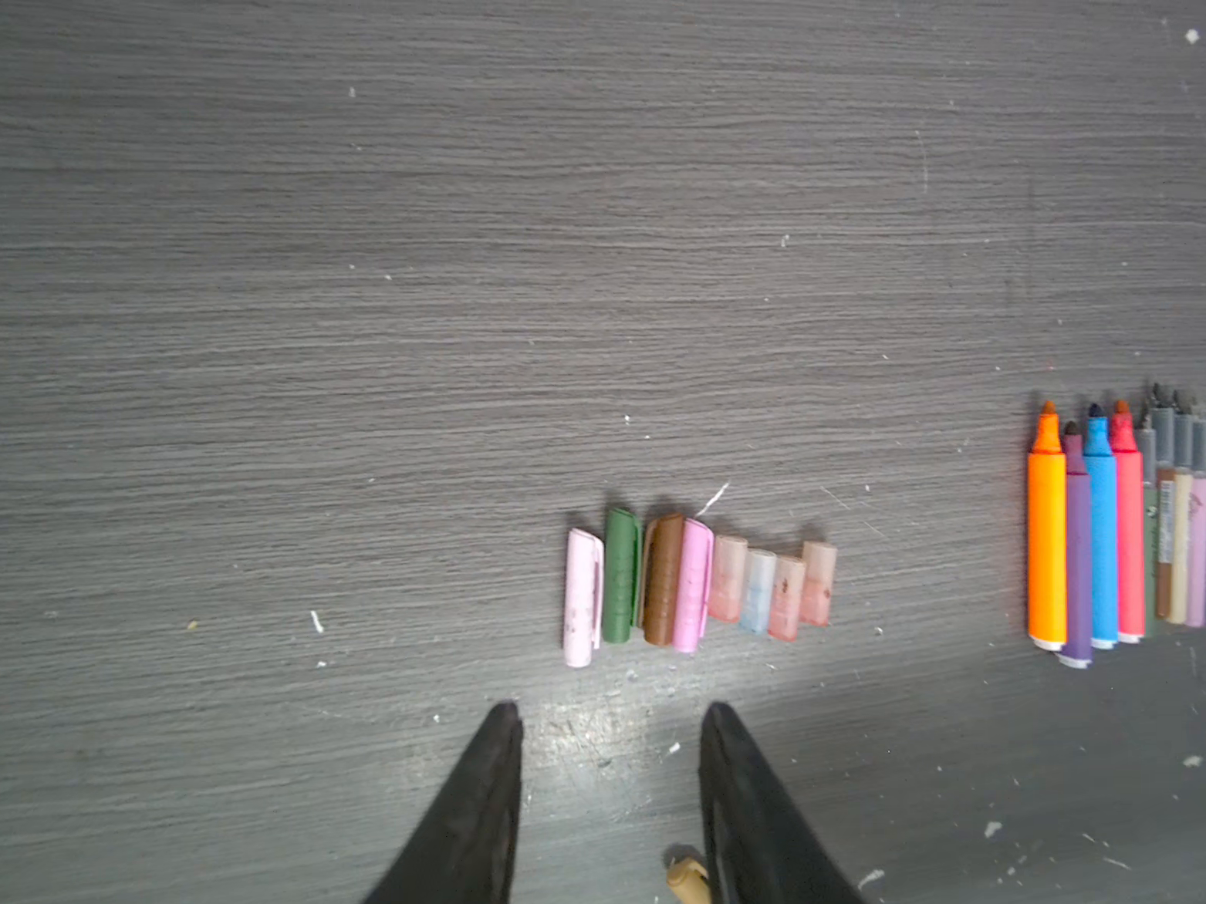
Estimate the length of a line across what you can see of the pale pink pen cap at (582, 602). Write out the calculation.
Actual size ~ 5.9 cm
Edges: (580, 667), (586, 532)
Apparent size = sqrt((586 - 580)**2 + (667 - 532)**2) = 135 px
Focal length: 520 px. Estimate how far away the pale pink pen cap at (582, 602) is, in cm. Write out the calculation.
Depth = focal length * actual size / apparent size = 520 * 5.9 / 135 = 22.7 cm
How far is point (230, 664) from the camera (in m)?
0.226
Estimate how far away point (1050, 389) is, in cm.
28.2
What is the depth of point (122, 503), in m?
0.216
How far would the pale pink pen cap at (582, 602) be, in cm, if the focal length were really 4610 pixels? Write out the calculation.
Depth = focal length * actual size / apparent size = 4610 * 5.9 / 135 = 201.5 cm
